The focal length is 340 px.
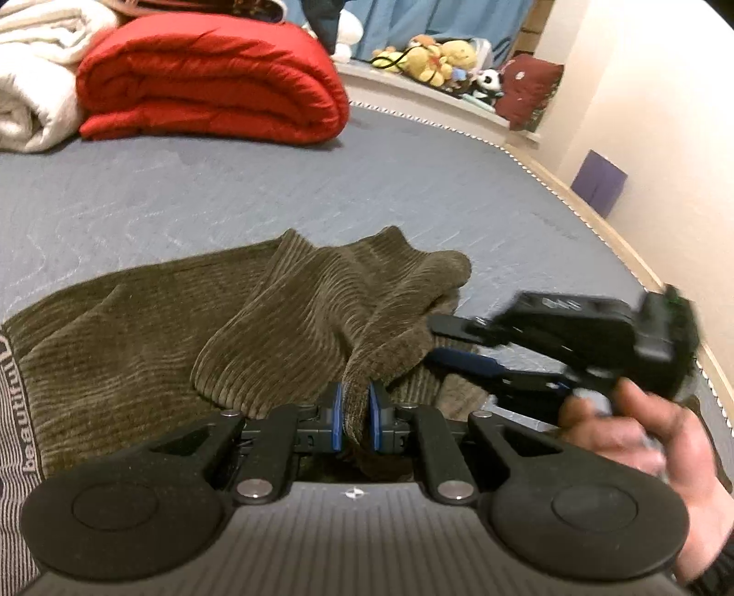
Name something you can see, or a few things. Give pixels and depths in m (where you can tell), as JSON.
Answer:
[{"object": "grey-blue mattress", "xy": [230, 197], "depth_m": 0.435}, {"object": "white blanket", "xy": [32, 87]}, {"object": "folded red quilt", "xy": [207, 83], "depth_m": 0.478}]

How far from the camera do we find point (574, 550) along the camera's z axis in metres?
0.037

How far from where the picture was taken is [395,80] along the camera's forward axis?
1010mm

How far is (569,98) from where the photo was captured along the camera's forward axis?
3.514 ft

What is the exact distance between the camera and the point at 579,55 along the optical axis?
0.918 m

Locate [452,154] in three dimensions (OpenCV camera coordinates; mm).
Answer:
(277, -447, 907)

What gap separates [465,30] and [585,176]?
1.113 meters

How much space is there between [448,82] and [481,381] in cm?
138.5

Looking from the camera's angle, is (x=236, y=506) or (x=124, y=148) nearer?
(x=236, y=506)

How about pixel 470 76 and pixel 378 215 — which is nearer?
pixel 378 215

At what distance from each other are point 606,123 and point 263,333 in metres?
1.635

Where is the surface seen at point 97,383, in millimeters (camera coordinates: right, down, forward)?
(-188, 55, 188)

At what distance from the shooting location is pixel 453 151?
95.1 centimetres

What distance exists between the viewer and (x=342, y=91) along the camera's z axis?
573 millimetres

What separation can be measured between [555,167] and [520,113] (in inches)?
13.88

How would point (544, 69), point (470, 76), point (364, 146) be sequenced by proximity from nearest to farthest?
point (364, 146) → point (544, 69) → point (470, 76)

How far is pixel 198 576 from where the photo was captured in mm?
35

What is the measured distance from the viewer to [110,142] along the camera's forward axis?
49.0cm
